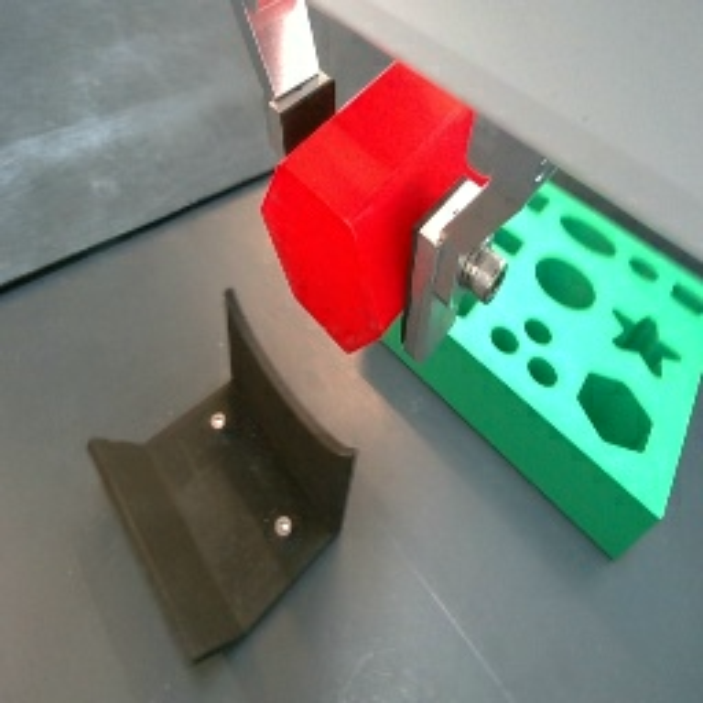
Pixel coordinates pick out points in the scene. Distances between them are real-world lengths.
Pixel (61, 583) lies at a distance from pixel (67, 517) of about 3 cm.
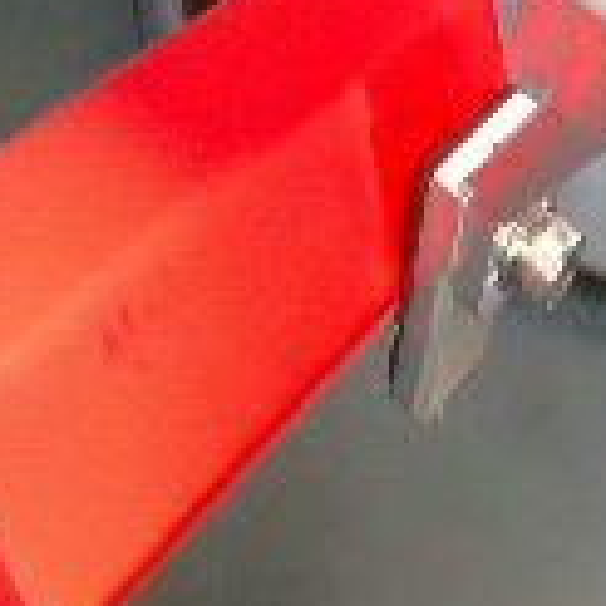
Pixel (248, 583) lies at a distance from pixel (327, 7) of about 11 cm.
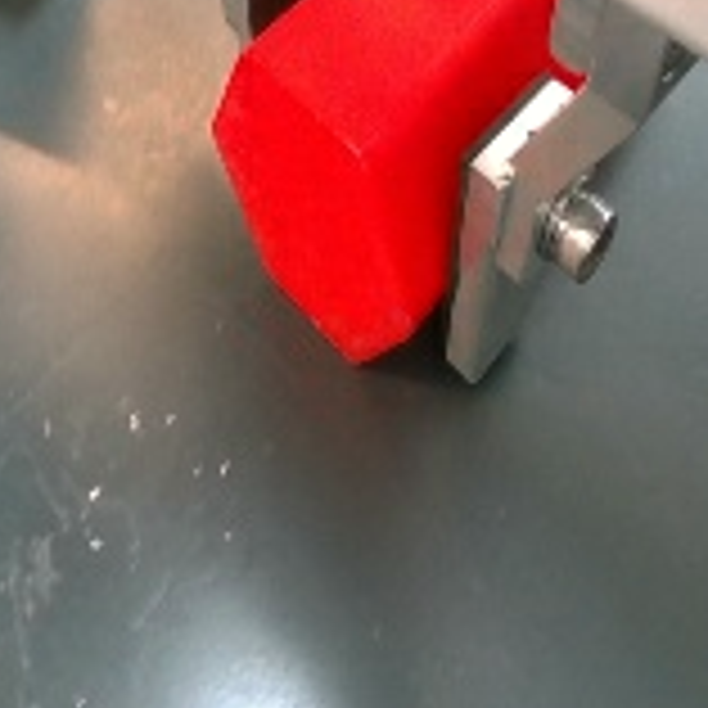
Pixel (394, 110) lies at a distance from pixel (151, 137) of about 7 cm.
